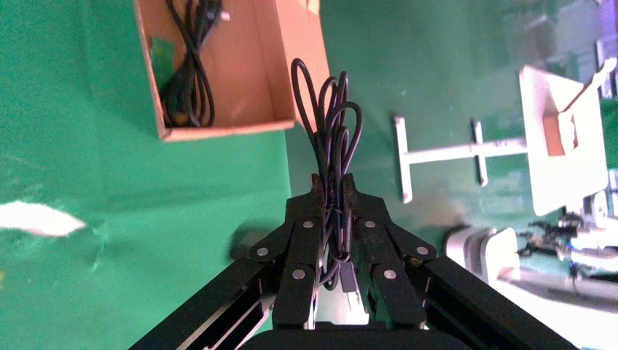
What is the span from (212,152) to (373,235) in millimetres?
369

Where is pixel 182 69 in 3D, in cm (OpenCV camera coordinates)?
(-17.0, -14.4, 41.8)

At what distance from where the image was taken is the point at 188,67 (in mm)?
421

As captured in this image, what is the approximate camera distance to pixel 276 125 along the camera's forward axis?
46.0 centimetres

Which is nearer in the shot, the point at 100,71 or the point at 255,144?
the point at 100,71

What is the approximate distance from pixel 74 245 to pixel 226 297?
1.148 feet

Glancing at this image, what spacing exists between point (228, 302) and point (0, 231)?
1.190 feet

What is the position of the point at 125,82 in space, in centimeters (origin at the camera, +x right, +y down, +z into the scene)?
(-22.5, -11.7, 38.2)

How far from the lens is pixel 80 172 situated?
1.146 ft

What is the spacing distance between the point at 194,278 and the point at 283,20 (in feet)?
1.370

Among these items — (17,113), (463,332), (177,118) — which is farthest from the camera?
(177,118)

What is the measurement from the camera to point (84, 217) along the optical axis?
1.144 ft

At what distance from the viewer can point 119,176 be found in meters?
0.370

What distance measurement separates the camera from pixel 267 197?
48.3 cm

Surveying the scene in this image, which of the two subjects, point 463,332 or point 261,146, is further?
point 261,146

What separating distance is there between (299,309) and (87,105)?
0.393m

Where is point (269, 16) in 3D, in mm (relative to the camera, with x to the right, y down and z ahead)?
(-63, -244, 476)

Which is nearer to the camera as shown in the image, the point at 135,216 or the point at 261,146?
the point at 135,216

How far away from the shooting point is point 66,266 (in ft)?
1.104

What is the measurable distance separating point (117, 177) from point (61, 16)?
0.187 meters

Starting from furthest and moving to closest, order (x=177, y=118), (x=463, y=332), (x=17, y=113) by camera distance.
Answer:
1. (x=177, y=118)
2. (x=17, y=113)
3. (x=463, y=332)

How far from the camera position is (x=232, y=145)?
45.5cm

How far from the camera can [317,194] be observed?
0.451 ft
